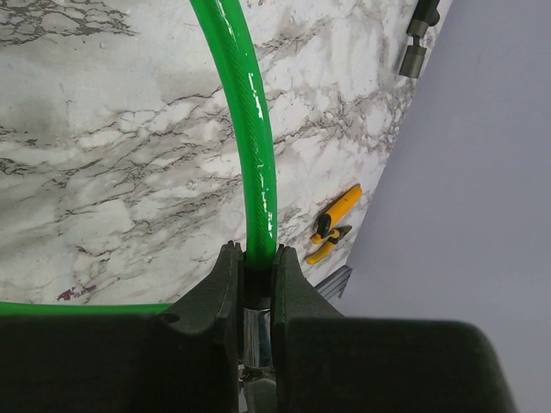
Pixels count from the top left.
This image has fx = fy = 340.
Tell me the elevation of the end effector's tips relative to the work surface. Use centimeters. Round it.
about 12 cm
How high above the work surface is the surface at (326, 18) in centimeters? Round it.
about 0 cm
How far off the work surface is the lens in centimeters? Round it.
about 19 cm
